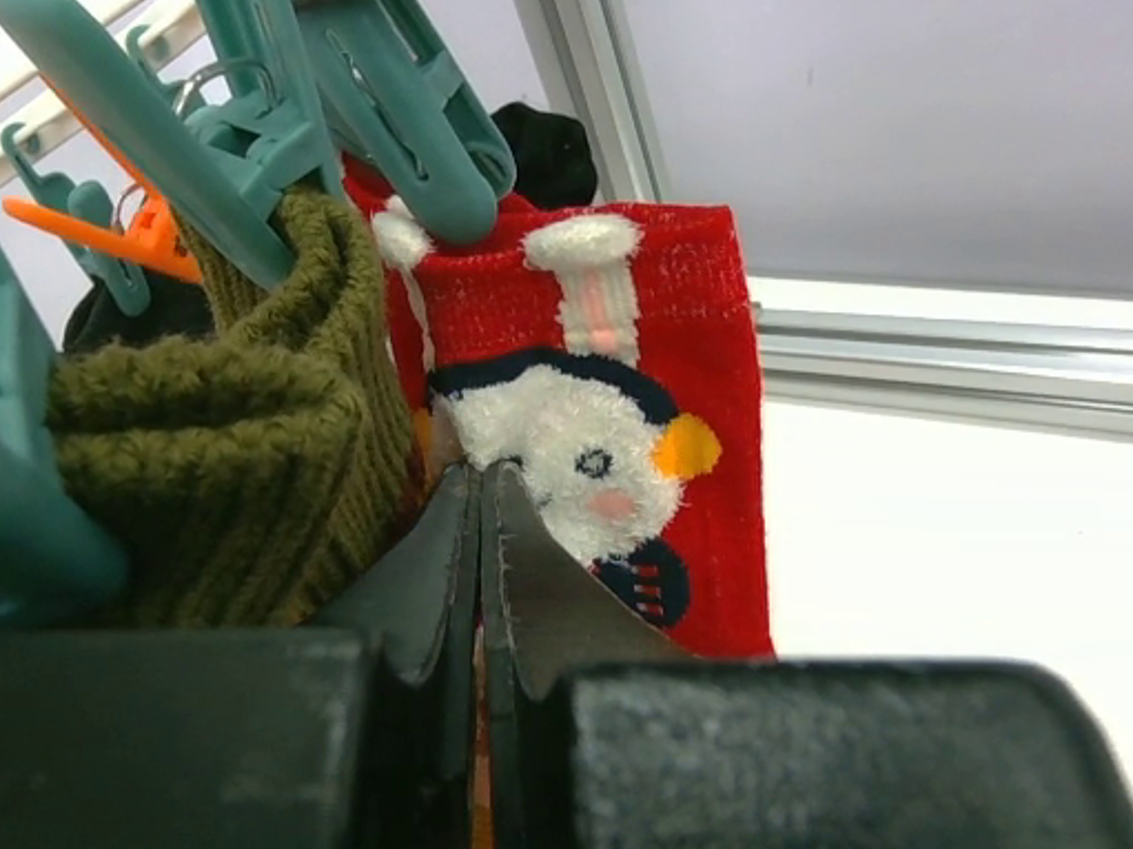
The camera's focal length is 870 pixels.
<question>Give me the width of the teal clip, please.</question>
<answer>2.3 centimetres</answer>
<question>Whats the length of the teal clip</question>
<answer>4.1 centimetres</answer>
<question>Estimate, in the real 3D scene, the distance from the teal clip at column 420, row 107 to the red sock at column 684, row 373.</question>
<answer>5.9 centimetres</answer>
